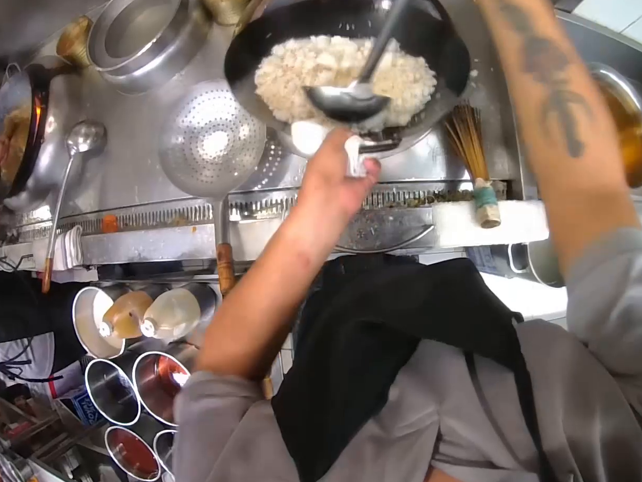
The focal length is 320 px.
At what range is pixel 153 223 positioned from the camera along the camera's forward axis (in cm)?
76.4

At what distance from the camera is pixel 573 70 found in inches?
6.95

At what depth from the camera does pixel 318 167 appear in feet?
1.12

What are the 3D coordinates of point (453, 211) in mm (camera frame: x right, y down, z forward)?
(275, -62, 629)

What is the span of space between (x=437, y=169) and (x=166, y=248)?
662mm

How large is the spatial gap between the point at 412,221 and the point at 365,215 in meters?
0.10

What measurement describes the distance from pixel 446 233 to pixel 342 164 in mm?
363

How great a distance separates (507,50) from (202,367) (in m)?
0.45

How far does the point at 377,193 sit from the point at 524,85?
0.52 metres

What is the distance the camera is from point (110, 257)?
2.317 ft

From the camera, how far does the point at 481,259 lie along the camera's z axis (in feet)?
4.03

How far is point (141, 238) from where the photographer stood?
27.46 inches

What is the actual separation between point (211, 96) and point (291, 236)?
507 millimetres

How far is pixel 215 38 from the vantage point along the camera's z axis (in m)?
0.74

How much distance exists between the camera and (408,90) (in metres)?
0.51

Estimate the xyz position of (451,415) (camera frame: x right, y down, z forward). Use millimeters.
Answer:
(82, 113, 174)

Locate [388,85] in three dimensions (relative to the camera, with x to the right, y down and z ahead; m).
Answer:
(0.119, -0.284, 0.531)

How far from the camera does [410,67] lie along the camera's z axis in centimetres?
53.4
